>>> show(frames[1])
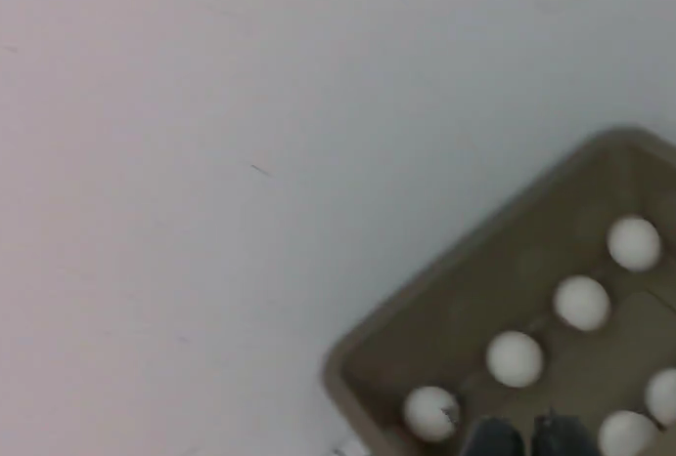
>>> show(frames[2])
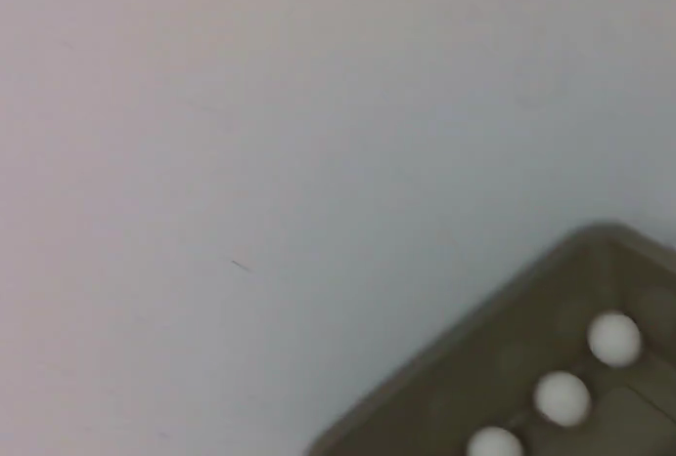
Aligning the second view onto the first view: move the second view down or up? up
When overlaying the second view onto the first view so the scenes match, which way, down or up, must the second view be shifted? up
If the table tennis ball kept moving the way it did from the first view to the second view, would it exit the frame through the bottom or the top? the bottom
